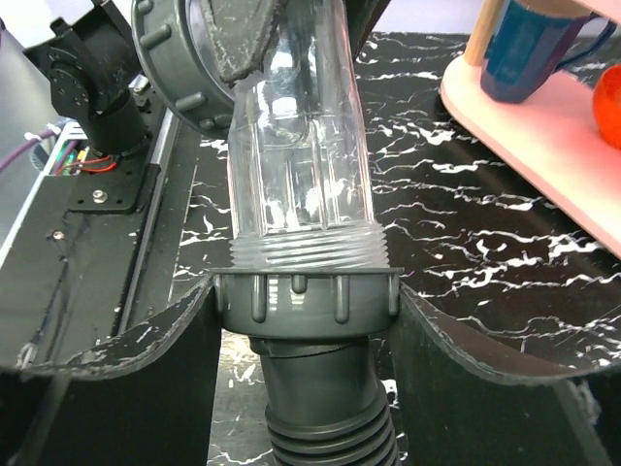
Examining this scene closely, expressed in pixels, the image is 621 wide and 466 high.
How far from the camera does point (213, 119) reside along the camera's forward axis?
15.2cm

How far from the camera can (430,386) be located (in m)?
0.064

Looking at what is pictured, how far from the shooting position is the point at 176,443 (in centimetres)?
6.3

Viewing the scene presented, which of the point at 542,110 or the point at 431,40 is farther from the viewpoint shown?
the point at 431,40

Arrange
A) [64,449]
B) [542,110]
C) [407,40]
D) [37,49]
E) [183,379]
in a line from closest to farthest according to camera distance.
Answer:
[64,449] → [183,379] → [37,49] → [542,110] → [407,40]

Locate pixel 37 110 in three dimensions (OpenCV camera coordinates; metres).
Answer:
(-0.355, -0.163, 0.482)

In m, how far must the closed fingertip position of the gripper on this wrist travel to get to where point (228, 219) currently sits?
0.263

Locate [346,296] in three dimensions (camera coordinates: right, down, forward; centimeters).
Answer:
(0.9, 1.7, 10.8)

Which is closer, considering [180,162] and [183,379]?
[183,379]

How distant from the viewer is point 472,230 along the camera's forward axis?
0.395 m

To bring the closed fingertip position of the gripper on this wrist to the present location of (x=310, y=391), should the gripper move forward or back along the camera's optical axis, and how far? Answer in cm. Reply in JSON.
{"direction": "back", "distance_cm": 3.4}

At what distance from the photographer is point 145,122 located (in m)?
0.434

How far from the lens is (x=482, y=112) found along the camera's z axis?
1.495 ft

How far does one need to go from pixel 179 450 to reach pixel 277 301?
0.163 ft

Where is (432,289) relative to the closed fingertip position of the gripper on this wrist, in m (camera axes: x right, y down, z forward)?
(0.113, 0.030, 0.208)

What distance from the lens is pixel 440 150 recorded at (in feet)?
1.501

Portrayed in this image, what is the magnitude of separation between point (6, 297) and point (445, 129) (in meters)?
0.502

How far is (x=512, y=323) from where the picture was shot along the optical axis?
1.119 feet

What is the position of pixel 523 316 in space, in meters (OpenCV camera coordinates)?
(0.192, 0.072, 0.345)

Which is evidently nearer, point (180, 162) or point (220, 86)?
point (220, 86)

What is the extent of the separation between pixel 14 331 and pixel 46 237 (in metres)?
0.096

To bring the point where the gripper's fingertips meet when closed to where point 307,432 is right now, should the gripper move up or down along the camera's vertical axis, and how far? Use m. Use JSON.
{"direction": "down", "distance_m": 0.040}

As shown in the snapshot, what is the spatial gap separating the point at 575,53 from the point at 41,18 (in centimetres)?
53.4

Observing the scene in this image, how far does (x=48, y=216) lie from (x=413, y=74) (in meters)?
0.490

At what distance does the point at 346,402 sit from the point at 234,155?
0.290 feet

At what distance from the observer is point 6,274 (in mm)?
350

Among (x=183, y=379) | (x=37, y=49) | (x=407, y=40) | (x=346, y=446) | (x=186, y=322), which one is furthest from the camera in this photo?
(x=407, y=40)
